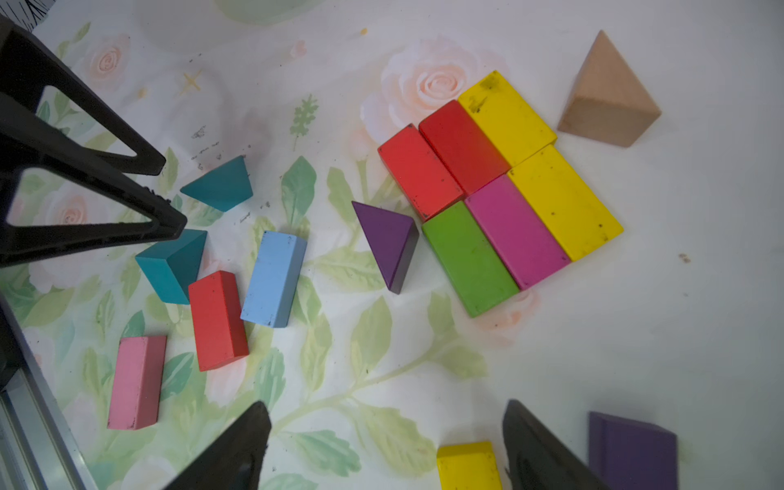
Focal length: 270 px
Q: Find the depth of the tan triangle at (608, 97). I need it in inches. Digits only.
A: 5.7
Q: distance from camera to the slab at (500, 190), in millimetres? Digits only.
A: 163
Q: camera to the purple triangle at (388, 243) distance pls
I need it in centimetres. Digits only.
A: 15.8
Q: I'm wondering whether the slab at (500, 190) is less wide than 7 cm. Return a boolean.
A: True
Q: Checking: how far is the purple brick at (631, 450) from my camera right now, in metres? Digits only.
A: 0.126
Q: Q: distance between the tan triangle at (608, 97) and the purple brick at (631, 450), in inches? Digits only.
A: 6.4
